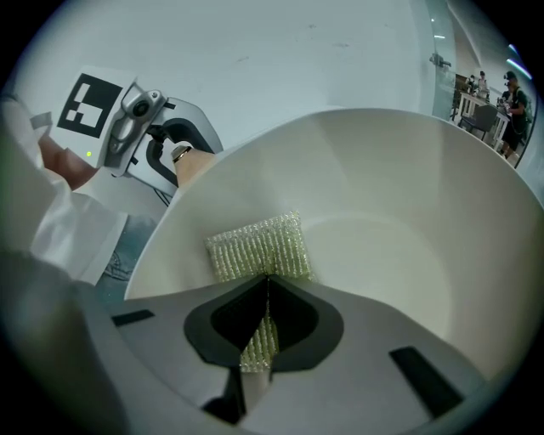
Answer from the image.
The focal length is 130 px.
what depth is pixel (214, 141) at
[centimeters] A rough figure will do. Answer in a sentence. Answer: The camera is separated from pixel (214, 141) by 14 cm.
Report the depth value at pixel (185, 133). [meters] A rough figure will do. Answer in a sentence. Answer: From the viewpoint of this photo, pixel (185, 133) is 0.13 m away.
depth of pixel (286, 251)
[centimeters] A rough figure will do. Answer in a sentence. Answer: Looking through the camera, pixel (286, 251) is about 12 cm away.
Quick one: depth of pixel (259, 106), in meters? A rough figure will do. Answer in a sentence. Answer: From the viewpoint of this photo, pixel (259, 106) is 0.35 m away.
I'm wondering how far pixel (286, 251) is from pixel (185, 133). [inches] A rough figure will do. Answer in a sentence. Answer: A string stretched from pixel (185, 133) to pixel (286, 251) would measure 7 in.
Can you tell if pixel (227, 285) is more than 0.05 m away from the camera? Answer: Yes.
